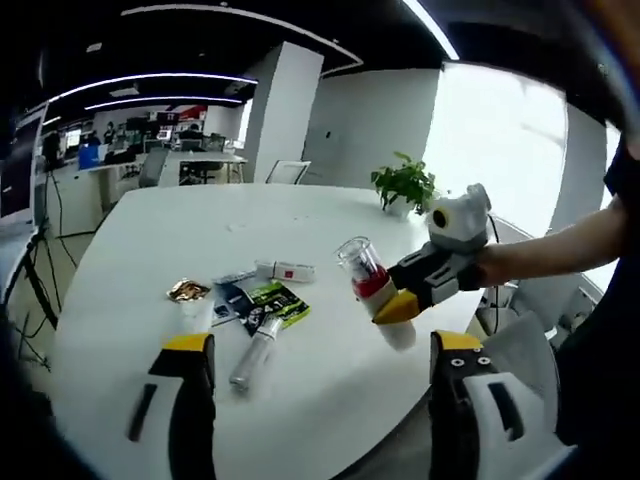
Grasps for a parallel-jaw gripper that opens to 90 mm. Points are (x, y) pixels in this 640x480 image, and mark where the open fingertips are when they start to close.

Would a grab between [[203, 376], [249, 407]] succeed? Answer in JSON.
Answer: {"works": false, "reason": "slips"}

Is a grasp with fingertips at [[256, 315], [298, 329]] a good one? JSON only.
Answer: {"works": false, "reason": "off_balance"}

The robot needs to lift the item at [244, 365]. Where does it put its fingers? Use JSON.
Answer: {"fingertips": [[243, 348], [275, 361]]}

